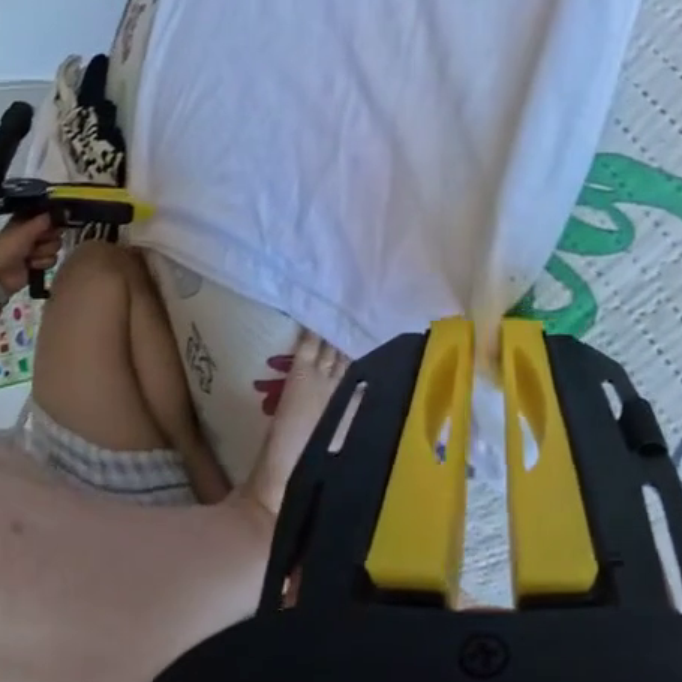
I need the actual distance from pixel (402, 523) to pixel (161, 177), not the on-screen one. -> about 40.6 centimeters
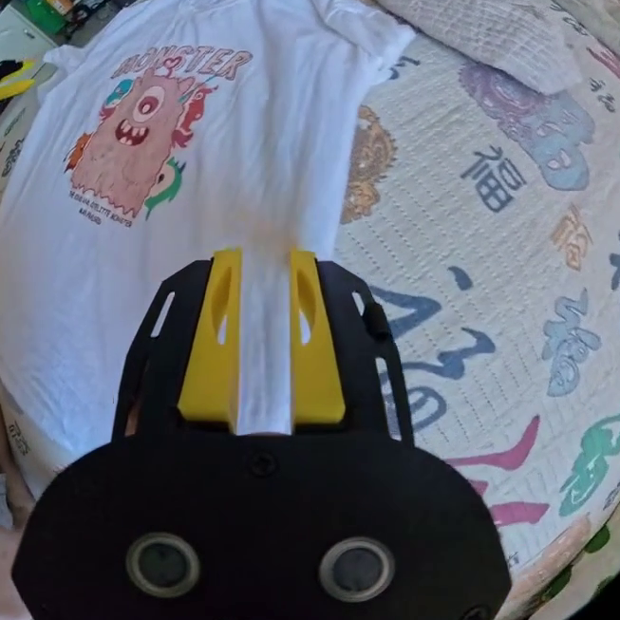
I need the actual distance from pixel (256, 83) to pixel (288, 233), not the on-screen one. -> about 13.7 centimeters
